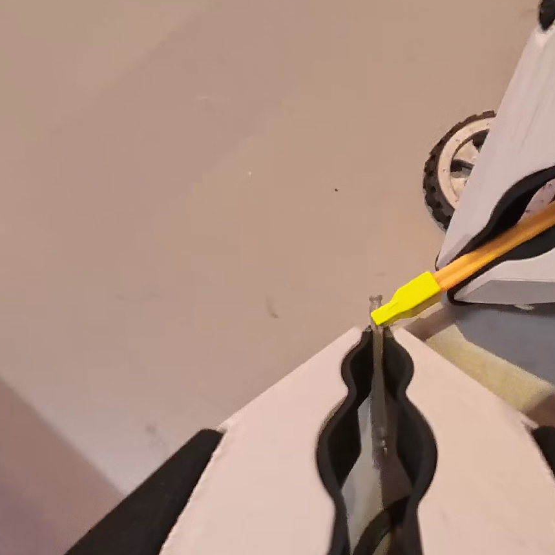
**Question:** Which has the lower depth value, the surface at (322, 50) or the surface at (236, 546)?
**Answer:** the surface at (236, 546)

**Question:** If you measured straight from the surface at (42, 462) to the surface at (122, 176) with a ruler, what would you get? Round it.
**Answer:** 10 cm

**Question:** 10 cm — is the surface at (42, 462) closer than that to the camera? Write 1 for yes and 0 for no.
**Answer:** 0

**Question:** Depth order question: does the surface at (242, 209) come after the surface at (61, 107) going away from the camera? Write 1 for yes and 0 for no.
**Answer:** 0

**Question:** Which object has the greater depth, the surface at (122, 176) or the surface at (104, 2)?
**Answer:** the surface at (104, 2)

